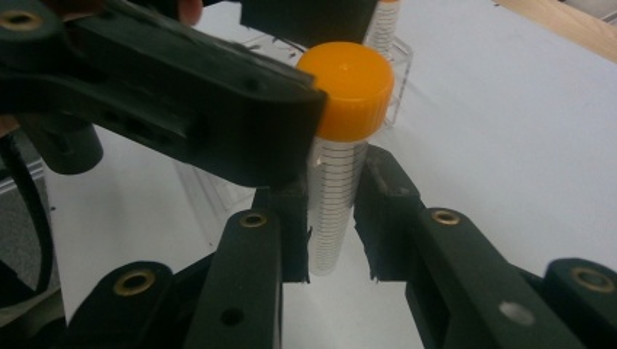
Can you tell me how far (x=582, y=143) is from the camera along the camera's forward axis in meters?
0.252

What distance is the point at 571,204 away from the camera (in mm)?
222

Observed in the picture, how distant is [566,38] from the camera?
1.173 ft

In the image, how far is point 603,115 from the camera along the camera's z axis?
26.7 cm

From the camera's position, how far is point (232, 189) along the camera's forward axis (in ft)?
0.773

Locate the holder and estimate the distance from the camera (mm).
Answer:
(397, 51), 210 mm

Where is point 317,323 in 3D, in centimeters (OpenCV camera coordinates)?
(0.6, 8.8, 18.6)

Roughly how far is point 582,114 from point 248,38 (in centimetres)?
32.6

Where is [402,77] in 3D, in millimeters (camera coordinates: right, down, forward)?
(67, -69, 226)

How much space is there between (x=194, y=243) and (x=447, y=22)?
34.6 centimetres

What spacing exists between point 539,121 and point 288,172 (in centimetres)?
27.7

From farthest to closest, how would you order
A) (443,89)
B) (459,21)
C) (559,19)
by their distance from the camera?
(559,19), (459,21), (443,89)

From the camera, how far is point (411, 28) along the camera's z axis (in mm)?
347

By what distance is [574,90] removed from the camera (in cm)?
28.5

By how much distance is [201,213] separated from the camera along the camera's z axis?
0.230 metres

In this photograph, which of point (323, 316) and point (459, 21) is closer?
point (323, 316)

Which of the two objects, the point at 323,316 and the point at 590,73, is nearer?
the point at 323,316

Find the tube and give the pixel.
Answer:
(335, 197)

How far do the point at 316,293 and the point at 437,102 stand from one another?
197 millimetres
